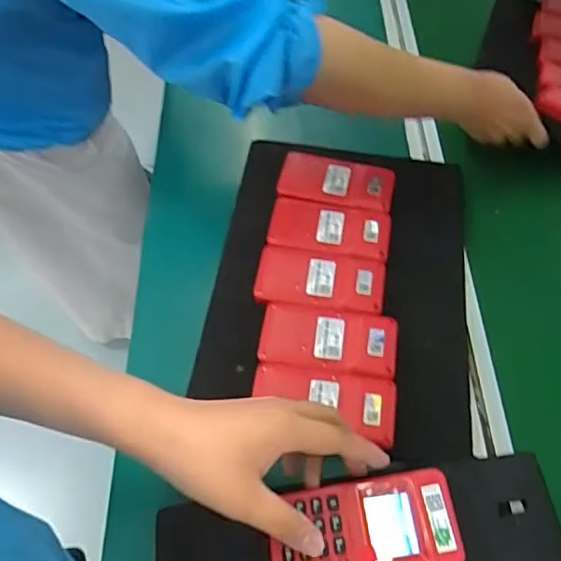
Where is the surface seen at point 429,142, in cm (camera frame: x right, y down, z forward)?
(16.6, -15.4, 60.2)

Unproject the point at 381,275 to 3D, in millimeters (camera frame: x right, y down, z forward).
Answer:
(100, -5, 533)

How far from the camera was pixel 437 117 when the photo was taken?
573 mm

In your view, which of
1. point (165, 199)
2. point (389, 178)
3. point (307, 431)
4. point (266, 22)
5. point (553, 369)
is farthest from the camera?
point (165, 199)

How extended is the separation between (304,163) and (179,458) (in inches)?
14.81

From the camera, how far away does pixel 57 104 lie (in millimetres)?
735

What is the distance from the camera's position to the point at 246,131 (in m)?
0.72

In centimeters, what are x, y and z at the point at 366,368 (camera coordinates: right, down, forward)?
(7.7, 7.8, 48.2)

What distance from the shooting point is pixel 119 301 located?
1147 mm

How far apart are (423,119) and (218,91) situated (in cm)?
21.4

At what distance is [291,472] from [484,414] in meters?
0.21

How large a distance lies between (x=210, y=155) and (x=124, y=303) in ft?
1.61

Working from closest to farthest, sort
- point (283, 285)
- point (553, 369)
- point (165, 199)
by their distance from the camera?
point (283, 285)
point (553, 369)
point (165, 199)

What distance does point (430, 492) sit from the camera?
36.1 centimetres

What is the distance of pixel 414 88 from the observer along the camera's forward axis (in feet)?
1.78

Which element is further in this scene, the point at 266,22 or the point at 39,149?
the point at 39,149

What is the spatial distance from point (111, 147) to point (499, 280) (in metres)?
0.64

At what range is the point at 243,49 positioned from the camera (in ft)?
1.52

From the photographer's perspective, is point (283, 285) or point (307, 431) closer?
point (307, 431)

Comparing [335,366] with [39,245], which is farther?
[39,245]

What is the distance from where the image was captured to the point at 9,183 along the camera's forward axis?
34.18 inches

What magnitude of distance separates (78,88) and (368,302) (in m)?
0.49

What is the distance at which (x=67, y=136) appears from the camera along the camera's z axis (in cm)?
76.9
